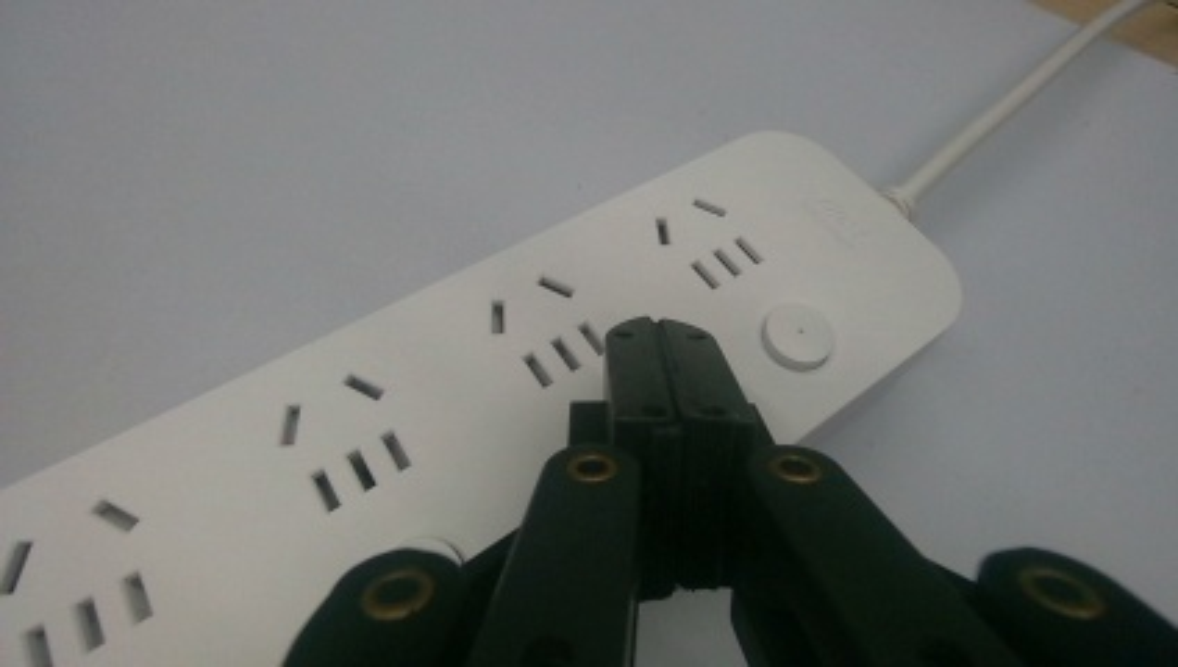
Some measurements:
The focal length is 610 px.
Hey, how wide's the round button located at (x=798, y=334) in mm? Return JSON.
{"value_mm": 14}
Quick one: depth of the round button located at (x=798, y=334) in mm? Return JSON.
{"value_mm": 121}
